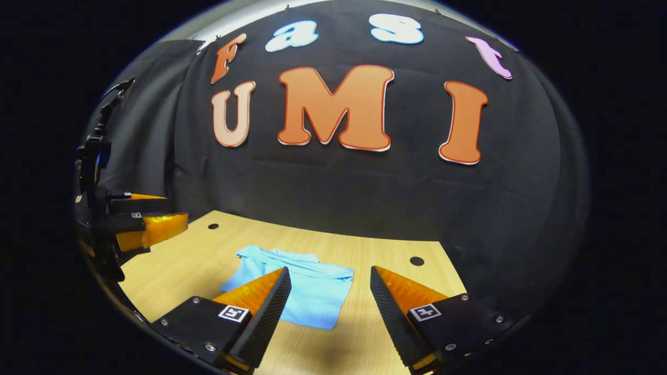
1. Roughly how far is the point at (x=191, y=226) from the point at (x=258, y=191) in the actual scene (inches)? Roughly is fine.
15
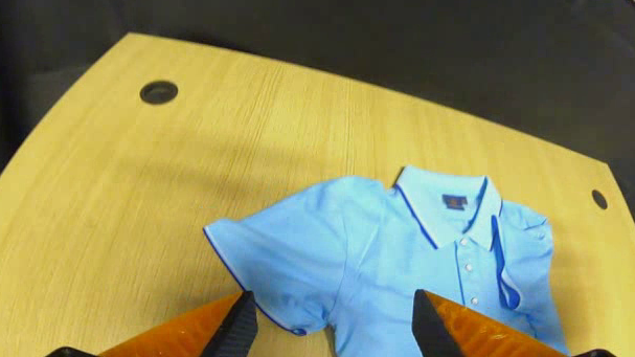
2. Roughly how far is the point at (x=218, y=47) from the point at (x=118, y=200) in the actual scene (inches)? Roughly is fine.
14
